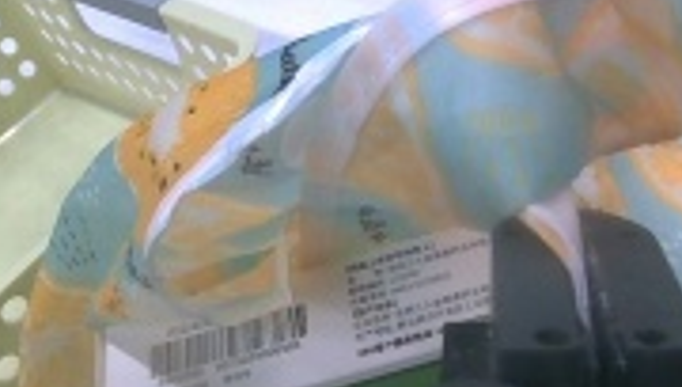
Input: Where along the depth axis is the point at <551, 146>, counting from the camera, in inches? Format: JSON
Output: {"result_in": 4.5}
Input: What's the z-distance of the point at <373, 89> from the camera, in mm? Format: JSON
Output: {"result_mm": 119}
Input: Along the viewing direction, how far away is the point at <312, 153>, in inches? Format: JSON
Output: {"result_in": 5.3}
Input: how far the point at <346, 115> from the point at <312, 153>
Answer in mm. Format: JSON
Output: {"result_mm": 12}
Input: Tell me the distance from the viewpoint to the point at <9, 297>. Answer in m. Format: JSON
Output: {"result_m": 0.285}
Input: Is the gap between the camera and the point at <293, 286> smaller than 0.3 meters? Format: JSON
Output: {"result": true}
